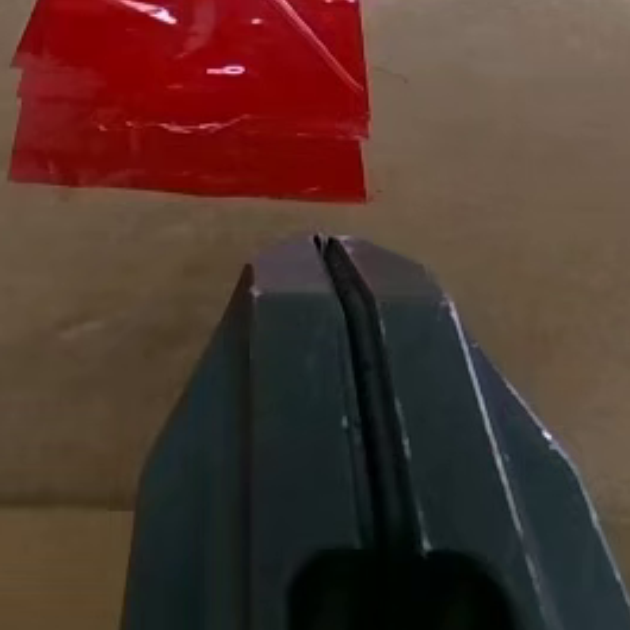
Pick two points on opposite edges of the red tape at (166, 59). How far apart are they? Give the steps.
Physical size ≈ 5.1 cm
Endpoints: (17, 53), (364, 69)
Size in pixels = √((364 − 17)² + (69 − 53)²) = 347 px
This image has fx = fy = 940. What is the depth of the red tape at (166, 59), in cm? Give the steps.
Distance = focal length × physical size ÷ size in pixels = 940 × 5.1 ÷ 347 = 13.8 cm
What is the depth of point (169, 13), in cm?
14.3
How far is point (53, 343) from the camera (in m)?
0.104
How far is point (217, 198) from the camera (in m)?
0.121
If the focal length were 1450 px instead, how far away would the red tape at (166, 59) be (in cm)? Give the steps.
Distance = focal length × physical size ÷ size in pixels = 1450 × 5.1 ÷ 347 = 21.3 cm
